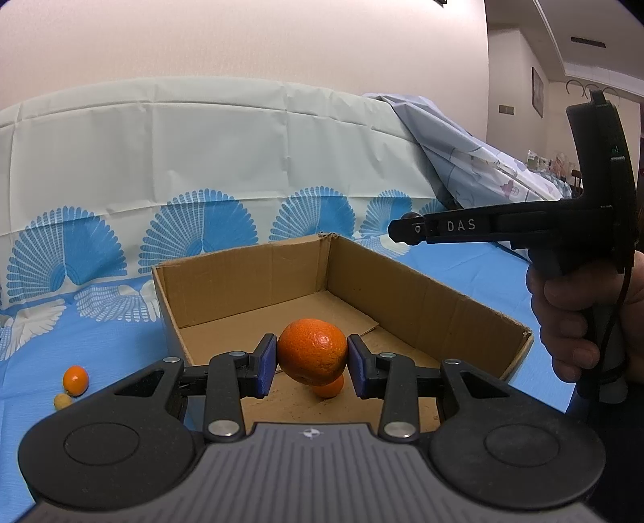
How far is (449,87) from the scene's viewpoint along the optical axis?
1.284 meters

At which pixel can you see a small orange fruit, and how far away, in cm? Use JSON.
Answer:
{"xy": [75, 379], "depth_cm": 26.9}

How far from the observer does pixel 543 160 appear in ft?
7.871

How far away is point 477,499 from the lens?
35 mm

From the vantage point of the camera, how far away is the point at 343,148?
793 millimetres

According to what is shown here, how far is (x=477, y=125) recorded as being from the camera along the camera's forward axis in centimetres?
158.8

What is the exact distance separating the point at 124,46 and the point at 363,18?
87.0 cm

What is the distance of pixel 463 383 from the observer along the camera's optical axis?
0.083 m

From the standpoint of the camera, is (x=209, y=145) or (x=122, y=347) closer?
(x=122, y=347)

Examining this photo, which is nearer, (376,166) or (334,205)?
(334,205)

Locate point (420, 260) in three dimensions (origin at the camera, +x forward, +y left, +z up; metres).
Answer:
(0.749, -0.279, 0.024)

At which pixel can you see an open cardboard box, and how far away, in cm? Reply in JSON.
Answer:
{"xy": [423, 290], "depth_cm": 36.6}

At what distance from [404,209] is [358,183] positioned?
235 millimetres

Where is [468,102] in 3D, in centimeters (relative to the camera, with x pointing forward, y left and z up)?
(144.4, -94.7, 102.2)

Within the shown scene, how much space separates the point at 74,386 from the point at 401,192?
1.003m

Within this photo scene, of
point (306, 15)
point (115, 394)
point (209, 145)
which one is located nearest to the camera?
point (115, 394)

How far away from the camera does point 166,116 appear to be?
50.4cm

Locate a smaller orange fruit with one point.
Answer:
(331,388)

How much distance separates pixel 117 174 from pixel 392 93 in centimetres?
103.6

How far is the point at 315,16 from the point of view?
29.21 inches
